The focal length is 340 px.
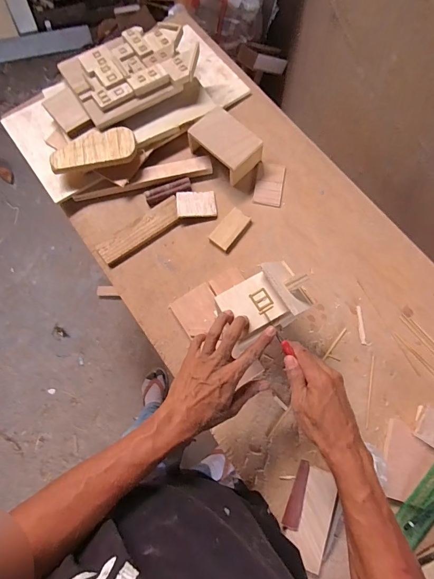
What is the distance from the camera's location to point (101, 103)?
2.274ft

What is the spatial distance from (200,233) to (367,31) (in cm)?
81.1

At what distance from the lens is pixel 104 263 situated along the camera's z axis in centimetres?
67.9

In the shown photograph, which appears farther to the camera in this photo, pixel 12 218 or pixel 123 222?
pixel 12 218

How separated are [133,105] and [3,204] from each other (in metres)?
1.293

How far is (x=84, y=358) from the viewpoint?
4.671ft

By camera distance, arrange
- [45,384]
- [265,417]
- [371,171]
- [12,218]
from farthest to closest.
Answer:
[12,218] > [45,384] > [371,171] > [265,417]

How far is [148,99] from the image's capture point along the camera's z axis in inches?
27.98

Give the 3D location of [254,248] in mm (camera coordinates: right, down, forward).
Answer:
(75, -82, 670)

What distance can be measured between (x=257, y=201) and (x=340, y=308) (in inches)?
10.81

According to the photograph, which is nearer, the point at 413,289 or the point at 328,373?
the point at 328,373

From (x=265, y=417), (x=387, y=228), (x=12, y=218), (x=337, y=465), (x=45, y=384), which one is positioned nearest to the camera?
(x=337, y=465)

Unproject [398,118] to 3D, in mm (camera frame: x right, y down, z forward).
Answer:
(492, -463, 908)

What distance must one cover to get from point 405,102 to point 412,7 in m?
0.207

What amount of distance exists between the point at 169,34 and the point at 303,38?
2.487 feet

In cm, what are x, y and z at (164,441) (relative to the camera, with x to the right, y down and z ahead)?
(-6.3, 18.1, 40.0)

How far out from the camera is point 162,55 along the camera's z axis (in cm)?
72.9

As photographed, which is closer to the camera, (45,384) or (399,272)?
(399,272)

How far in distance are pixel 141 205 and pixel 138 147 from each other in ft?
0.396

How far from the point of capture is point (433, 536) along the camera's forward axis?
0.520 meters

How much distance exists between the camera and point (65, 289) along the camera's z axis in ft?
4.847

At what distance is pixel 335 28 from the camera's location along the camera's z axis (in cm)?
107.5

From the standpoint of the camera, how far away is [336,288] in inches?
25.20
